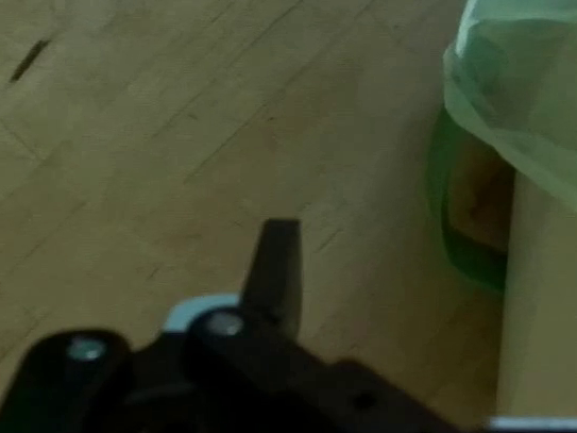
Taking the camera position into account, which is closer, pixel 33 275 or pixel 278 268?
pixel 278 268

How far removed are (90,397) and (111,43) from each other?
25.5cm

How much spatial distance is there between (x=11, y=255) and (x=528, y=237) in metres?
0.212

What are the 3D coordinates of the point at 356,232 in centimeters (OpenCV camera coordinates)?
(3.2, 0.7, 36.8)

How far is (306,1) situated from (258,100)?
50 millimetres

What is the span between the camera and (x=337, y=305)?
0.372 metres

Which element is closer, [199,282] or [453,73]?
[453,73]

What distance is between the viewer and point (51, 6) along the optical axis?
32.5 cm

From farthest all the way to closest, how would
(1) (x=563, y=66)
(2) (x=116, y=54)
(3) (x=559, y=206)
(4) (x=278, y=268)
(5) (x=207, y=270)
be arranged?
(5) (x=207, y=270), (2) (x=116, y=54), (3) (x=559, y=206), (1) (x=563, y=66), (4) (x=278, y=268)

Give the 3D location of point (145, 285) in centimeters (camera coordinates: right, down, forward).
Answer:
(-6.2, 3.0, 35.3)

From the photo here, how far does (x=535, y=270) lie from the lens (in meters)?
0.281

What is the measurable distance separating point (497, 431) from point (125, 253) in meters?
0.272

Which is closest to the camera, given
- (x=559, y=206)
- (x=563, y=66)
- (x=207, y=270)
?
(x=563, y=66)

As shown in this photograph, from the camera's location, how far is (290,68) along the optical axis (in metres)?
0.349

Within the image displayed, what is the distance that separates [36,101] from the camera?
1.084ft

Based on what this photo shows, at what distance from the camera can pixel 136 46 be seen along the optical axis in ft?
1.098

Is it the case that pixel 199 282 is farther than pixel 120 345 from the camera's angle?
Yes

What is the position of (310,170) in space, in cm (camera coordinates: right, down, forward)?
(1.1, -2.1, 35.9)

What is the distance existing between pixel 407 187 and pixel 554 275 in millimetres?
117

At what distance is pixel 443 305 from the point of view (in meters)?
0.383

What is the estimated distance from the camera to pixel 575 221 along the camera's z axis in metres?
0.246

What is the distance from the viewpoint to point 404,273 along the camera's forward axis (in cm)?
37.7

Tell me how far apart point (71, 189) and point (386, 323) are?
0.516ft
